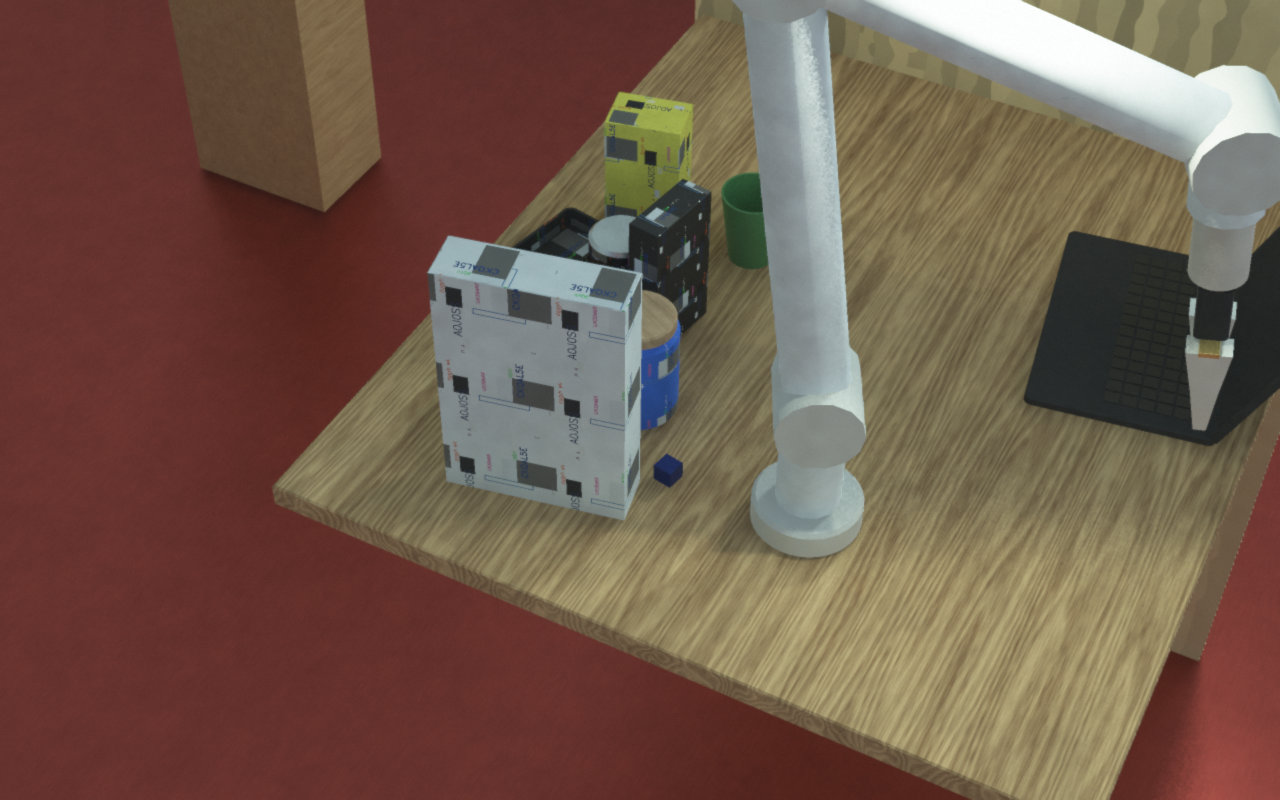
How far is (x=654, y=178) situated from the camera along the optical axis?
7.211 feet

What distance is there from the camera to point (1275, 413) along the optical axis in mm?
2577

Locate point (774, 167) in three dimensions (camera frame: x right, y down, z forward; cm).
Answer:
(11.4, -19.7, 159.5)

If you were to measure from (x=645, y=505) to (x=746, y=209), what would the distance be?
45.3 centimetres

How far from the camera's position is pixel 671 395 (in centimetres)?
201.3

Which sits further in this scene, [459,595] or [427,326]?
[459,595]

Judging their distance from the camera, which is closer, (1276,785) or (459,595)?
(1276,785)

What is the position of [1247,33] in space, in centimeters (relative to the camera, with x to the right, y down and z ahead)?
(72.4, -43.7, 224.1)

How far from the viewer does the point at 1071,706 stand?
1776mm

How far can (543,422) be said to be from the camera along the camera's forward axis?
6.135ft

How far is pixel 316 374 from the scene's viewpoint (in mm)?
3400

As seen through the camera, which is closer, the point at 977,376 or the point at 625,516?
the point at 625,516

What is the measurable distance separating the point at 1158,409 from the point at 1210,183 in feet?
1.699

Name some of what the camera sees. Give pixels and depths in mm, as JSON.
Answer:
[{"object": "box", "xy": [538, 375], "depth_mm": 1826}]

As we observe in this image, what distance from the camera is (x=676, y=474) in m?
1.968

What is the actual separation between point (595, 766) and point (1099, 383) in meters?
1.087

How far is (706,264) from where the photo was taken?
2112 mm

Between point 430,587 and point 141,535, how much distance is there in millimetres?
500
